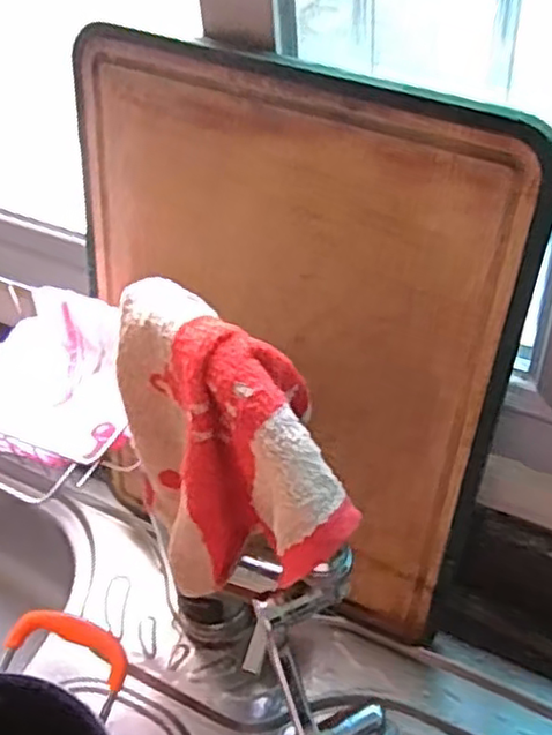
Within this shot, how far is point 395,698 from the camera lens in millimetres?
581

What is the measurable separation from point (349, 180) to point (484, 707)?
0.400m

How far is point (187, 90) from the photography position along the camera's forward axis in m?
0.440

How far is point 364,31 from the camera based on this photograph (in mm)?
657

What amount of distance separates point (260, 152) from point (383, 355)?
0.143 metres

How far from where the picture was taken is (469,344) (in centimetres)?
42.8

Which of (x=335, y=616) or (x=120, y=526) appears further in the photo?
(x=120, y=526)

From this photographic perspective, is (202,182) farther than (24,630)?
No

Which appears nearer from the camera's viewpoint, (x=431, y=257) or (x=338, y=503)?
(x=338, y=503)

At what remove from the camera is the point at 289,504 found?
12.43 inches

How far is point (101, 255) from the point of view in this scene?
539 millimetres

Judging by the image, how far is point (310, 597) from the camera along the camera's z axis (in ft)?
1.168

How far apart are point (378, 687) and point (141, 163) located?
1.356ft

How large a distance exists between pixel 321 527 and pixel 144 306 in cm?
13.7

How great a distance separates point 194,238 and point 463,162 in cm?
18.6

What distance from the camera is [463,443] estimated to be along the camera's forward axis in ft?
1.516

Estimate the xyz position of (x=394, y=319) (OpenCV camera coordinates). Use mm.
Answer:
(70, -29, 451)

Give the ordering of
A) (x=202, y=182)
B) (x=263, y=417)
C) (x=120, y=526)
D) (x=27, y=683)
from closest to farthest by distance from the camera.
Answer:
(x=263, y=417) < (x=202, y=182) < (x=27, y=683) < (x=120, y=526)

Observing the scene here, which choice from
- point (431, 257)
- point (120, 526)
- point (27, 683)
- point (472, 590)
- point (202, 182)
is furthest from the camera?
point (120, 526)

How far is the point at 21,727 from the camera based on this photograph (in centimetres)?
57.5

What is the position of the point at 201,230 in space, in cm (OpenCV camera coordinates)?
(-4.7, -8.7, 48.6)

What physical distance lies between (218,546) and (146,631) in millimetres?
266

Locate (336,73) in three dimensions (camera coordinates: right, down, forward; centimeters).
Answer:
(3.1, -15.2, 39.1)
